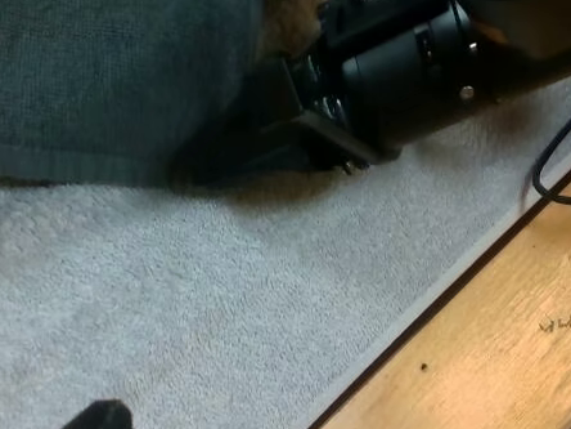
**Question:** Give me the depth of the point at (345, 22).
A. 0.54 m
B. 0.97 m
C. 0.30 m
**Answer:** C

**Question:** depth check: the point at (467, 98) vs the point at (90, 285), which is farther
A. the point at (467, 98)
B. the point at (90, 285)
**Answer:** B

**Question:** Compare the point at (19, 353) with the point at (434, 251): which one is closer to the camera?
A. the point at (434, 251)
B. the point at (19, 353)
**Answer:** B

